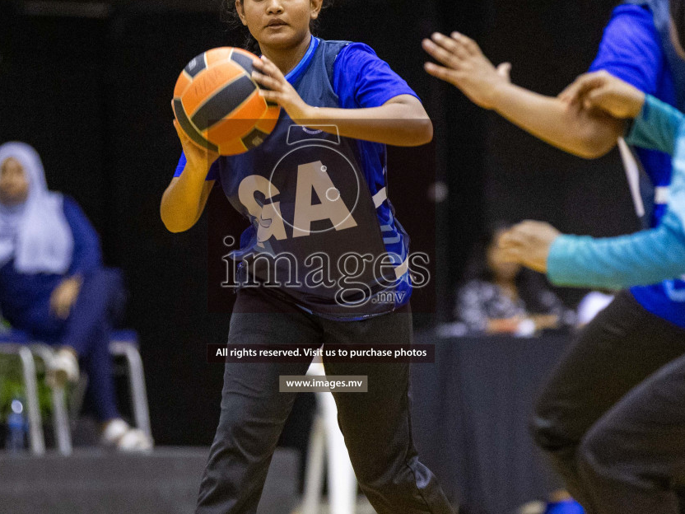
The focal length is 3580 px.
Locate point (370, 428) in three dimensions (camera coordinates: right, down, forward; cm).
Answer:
(6, 39, 812)

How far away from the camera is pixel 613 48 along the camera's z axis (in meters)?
6.45

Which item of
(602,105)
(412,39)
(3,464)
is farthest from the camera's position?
(412,39)

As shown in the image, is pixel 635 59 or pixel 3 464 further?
pixel 3 464

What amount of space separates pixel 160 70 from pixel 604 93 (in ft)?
70.1

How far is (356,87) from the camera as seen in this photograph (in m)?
8.09

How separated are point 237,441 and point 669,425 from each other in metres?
2.28

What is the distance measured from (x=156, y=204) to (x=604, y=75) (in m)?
21.3

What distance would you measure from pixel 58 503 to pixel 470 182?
763cm

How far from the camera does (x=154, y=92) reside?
90.8 feet

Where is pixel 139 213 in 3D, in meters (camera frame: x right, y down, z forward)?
(-1.58, -0.34, 27.80)

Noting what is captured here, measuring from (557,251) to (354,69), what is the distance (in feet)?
7.70

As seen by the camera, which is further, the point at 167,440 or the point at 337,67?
the point at 167,440

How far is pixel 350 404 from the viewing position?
26.6ft

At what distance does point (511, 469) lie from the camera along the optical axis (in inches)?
769

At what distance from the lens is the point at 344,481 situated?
20.2 meters

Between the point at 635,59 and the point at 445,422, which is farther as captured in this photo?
the point at 445,422

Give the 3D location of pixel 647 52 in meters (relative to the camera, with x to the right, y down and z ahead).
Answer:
(0.55, -0.37, 6.49)

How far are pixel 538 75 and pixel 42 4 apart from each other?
20.6 ft

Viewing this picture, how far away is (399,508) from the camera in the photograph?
26.8 feet

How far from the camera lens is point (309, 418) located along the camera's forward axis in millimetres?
24000

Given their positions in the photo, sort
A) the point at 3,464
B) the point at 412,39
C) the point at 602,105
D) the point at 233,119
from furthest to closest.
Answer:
1. the point at 412,39
2. the point at 3,464
3. the point at 233,119
4. the point at 602,105

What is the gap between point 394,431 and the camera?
816cm
